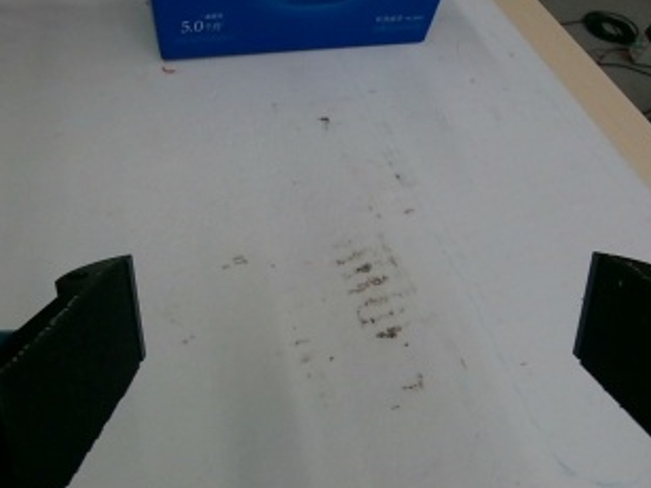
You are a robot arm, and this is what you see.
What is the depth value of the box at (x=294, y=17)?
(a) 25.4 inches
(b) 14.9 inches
(b)
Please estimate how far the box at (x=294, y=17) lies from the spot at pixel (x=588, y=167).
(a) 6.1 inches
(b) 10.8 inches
(b)
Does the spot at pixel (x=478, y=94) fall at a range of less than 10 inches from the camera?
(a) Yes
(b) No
(b)
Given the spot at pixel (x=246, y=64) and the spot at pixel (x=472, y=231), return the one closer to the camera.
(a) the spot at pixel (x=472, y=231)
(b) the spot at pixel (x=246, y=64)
(a)
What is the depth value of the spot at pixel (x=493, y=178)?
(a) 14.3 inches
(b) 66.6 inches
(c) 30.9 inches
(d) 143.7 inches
(a)
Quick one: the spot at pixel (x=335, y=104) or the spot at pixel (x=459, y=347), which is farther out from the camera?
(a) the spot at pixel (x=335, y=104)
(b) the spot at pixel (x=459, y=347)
(a)
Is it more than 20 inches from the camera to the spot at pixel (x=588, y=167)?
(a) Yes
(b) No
(b)
